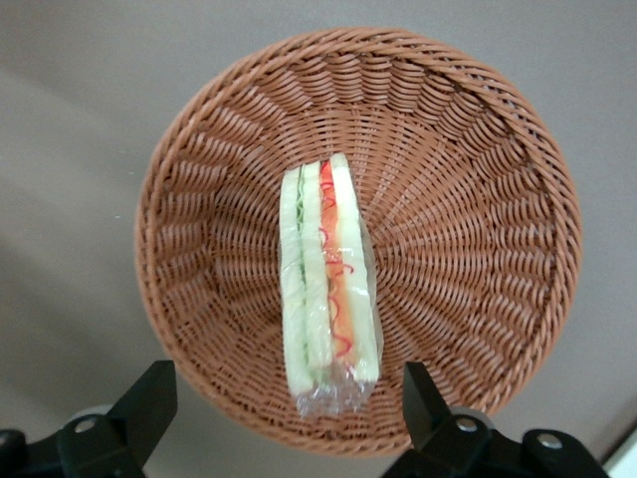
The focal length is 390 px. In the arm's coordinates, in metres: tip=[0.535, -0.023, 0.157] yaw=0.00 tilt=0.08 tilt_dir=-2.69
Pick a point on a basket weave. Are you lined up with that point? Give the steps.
Basket weave: at (468, 199)
Going straight down, the gripper lands at: (302, 330)
Gap right in the picture ≈ 0.110 m
Gap up in the picture ≈ 0.059 m
Picture right, in the arm's axes = (cos(yaw), sin(yaw)) = (cos(0.00), sin(0.00)) = (1.000, 0.000)
Picture up, in the arm's axes = (-sin(yaw), cos(yaw)) = (0.000, 1.000)
Move = gap right × picture right + gap up × picture up = 0.110 × (1.000, 0.000) + 0.059 × (0.000, 1.000) = (0.110, 0.059) m
New position = tip + move = (0.535, -0.023) + (0.110, 0.059) = (0.645, 0.036) m
Length of the move = √(0.110² + 0.059²) = 0.125 m
Lined up (within 0.02 m)? 0.125 ≥ 0.02, so no
